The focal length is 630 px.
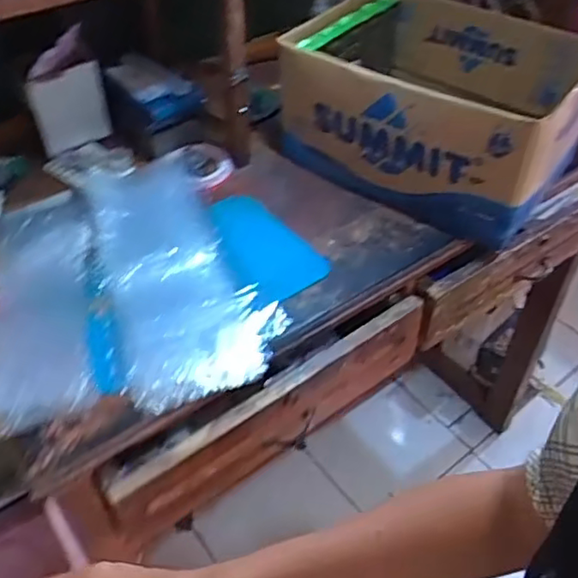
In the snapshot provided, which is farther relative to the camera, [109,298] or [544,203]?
[544,203]

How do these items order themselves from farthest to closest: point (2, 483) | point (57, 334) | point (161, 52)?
point (2, 483) > point (161, 52) > point (57, 334)

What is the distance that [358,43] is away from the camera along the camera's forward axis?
0.854 meters

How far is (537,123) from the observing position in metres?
0.645

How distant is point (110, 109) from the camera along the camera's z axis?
0.894m

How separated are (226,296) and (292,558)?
14.05 inches

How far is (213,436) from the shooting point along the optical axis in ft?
2.041

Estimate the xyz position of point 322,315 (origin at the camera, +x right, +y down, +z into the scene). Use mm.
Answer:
(37, 29, 700)

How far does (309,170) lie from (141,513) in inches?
19.30

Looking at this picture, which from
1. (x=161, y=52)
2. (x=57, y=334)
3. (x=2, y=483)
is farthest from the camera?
(x=2, y=483)

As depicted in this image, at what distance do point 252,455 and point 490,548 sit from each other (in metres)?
0.334

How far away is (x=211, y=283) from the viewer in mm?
716

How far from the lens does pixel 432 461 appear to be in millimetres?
1417

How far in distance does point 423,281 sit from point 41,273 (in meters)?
0.456

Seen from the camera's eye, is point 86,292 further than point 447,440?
No

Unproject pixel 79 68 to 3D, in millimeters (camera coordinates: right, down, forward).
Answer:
(-277, -291, 826)

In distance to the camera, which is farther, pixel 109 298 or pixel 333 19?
pixel 333 19

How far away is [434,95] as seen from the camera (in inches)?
26.62

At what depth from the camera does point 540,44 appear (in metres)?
0.808

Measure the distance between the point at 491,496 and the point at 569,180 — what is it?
630 millimetres

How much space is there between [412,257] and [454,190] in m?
0.094

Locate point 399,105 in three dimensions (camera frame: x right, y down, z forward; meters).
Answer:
(0.126, -0.211, 0.715)

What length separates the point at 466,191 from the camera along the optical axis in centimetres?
73.8
